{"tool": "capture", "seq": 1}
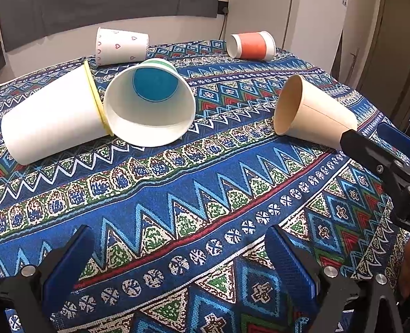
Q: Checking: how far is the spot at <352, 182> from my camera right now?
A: I'd estimate 7.4 in.
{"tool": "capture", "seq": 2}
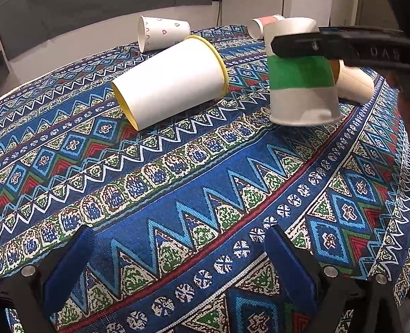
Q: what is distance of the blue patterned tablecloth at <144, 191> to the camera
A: Roughly 5.7 in from the viewpoint.
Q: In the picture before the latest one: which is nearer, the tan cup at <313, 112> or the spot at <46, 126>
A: Closer: the spot at <46, 126>
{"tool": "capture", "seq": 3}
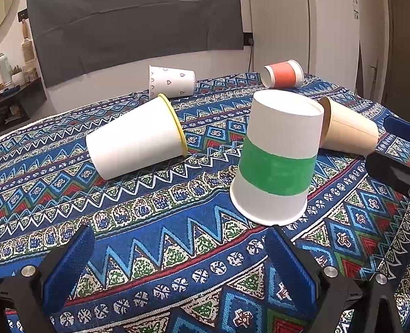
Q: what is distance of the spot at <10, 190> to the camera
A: The spot at <10, 190> sits about 7.5 in away.
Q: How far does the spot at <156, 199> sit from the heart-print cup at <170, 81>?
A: It comes to 10.6 in.
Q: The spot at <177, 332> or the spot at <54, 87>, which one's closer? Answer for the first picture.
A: The spot at <177, 332> is closer.
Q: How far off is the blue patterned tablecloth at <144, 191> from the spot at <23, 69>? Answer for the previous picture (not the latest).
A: approx 40.9 in
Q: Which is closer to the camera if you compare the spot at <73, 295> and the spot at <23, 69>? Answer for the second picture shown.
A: The spot at <73, 295>, by the look of it.
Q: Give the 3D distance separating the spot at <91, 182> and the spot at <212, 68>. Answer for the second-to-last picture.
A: ~5.4 in
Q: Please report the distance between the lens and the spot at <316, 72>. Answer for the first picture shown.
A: About 18.1 in.
